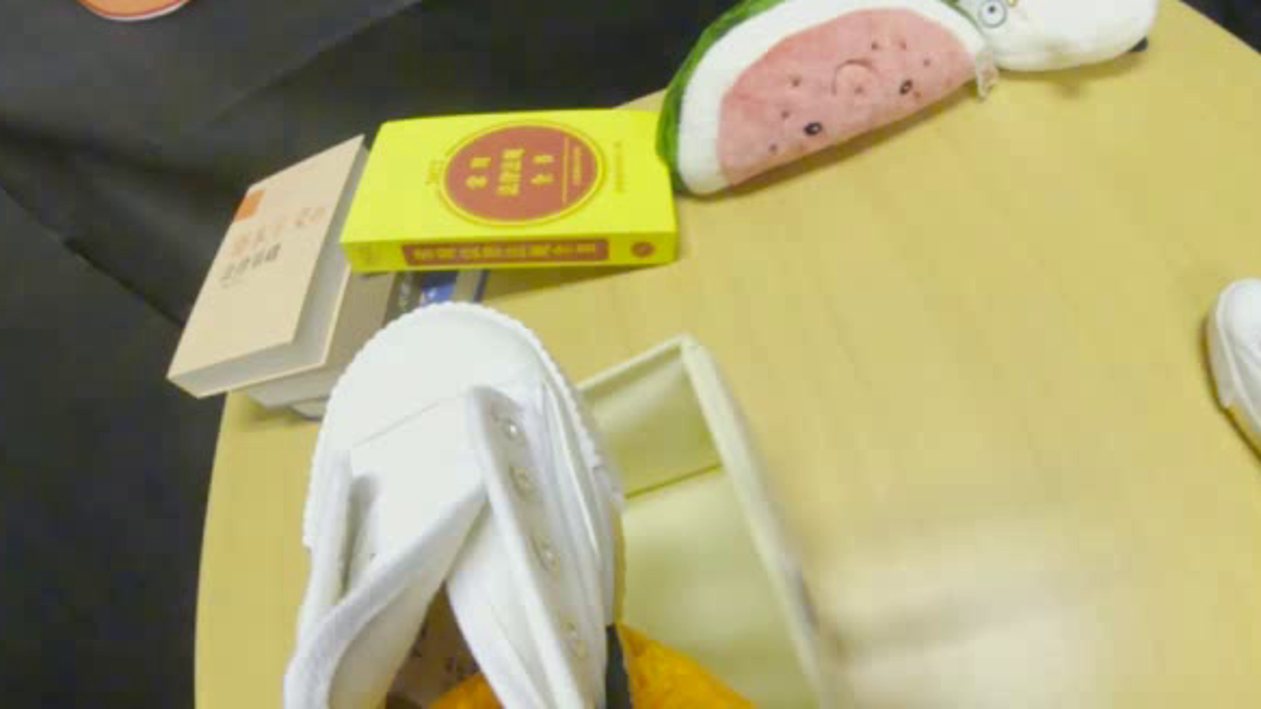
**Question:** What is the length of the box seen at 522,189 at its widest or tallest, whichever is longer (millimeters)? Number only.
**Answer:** 261

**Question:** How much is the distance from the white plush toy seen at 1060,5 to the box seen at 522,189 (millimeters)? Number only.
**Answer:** 509

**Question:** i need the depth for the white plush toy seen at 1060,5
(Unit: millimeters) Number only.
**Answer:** 448

